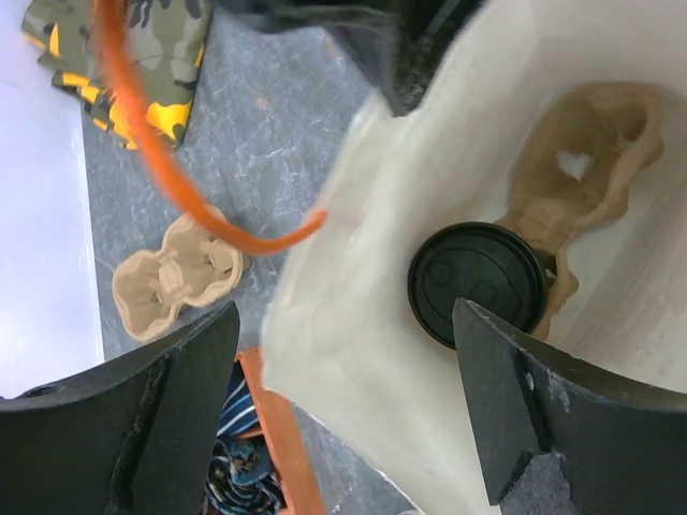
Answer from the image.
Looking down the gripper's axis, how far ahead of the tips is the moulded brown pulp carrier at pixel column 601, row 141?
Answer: 20 cm
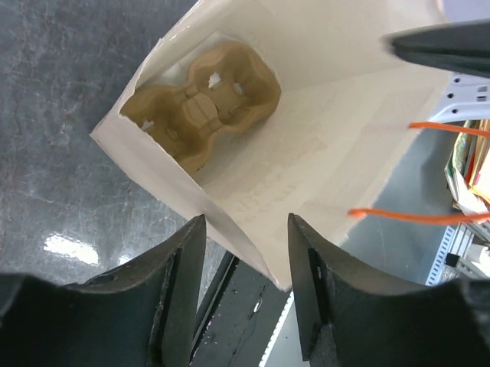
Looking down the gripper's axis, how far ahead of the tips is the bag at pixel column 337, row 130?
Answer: 13 cm
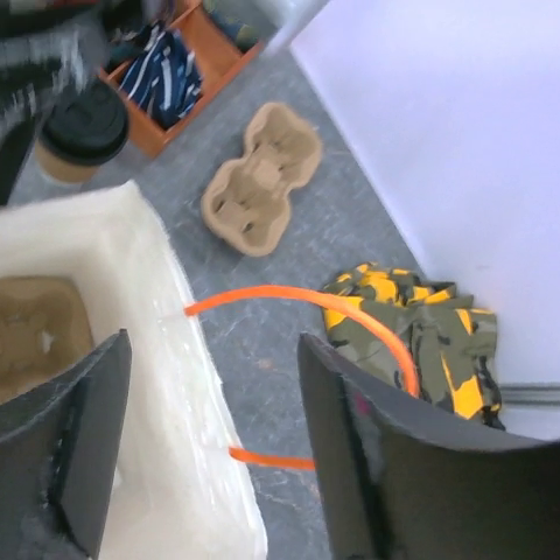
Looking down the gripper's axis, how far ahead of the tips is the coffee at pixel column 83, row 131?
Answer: 27 cm
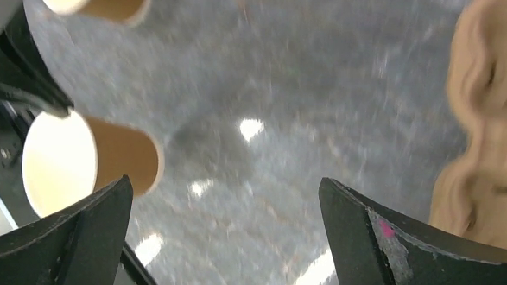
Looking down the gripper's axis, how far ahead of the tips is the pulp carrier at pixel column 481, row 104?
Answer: 9 cm
